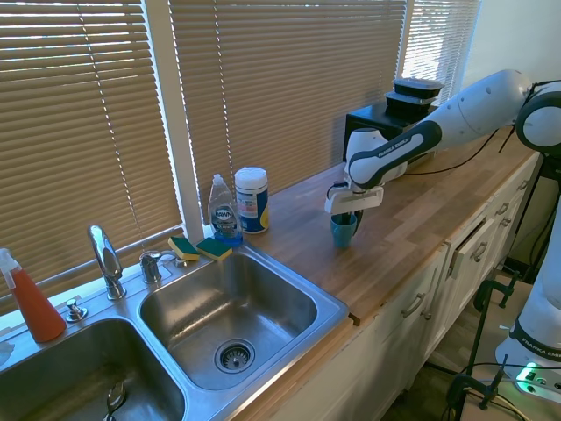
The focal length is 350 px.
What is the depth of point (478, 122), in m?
0.720
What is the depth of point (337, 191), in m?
1.037
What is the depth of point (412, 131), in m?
0.789
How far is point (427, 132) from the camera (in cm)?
76.8
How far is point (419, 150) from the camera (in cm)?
78.9
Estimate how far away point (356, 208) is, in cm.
109.3
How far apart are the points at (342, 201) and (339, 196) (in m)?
0.024
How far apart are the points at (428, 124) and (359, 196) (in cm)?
35.5
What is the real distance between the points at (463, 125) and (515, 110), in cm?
9.4
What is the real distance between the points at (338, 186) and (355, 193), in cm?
5.7
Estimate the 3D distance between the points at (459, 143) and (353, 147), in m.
0.288
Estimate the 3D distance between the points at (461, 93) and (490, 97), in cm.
6.9
